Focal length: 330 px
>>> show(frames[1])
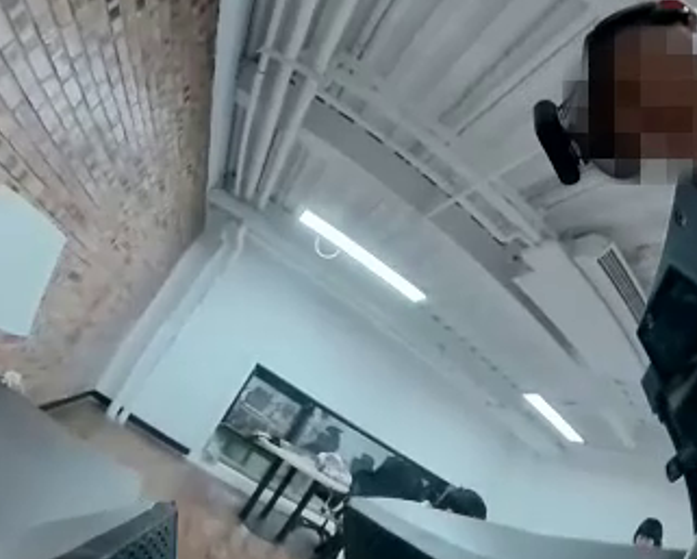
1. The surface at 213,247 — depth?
Roughly 11.5 feet
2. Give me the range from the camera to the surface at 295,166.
Roughly 9.6 feet
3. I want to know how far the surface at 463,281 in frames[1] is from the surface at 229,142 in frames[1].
Roughly 7.9 feet
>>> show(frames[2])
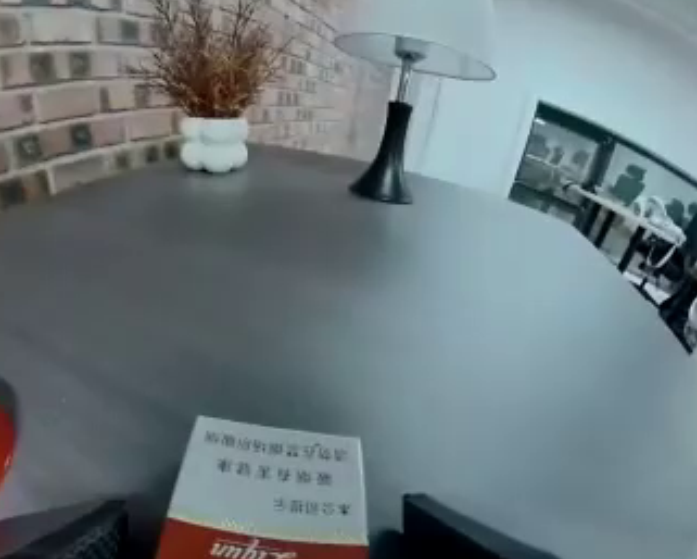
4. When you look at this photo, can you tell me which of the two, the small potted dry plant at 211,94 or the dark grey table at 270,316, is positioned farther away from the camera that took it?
The small potted dry plant
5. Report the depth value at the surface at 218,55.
Roughly 1.3 feet
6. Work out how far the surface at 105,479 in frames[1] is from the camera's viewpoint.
Roughly 1.5 feet
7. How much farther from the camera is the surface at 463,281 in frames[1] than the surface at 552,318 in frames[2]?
9.5 feet
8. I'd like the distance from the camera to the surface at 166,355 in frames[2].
Roughly 0.4 feet
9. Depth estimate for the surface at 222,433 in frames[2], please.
Roughly 0.3 feet
